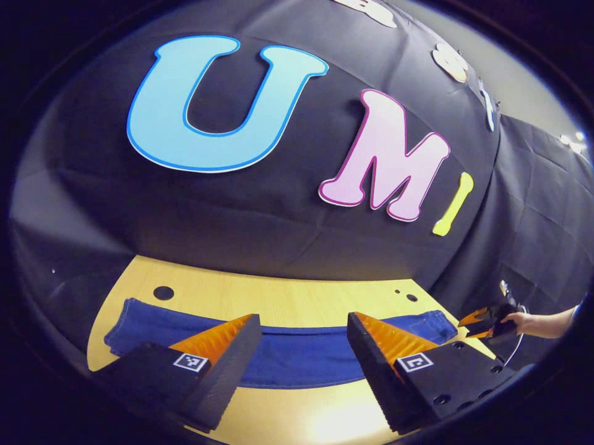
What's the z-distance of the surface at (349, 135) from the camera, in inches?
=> Around 12.3 inches.
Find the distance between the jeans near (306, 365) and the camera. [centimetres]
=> Around 24.0 centimetres.
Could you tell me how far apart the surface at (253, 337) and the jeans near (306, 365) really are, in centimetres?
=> Around 21.3 centimetres.
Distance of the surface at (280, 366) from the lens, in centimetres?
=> Around 23.1 centimetres.
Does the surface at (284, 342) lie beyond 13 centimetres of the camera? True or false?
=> True.
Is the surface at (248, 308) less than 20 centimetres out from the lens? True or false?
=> False.
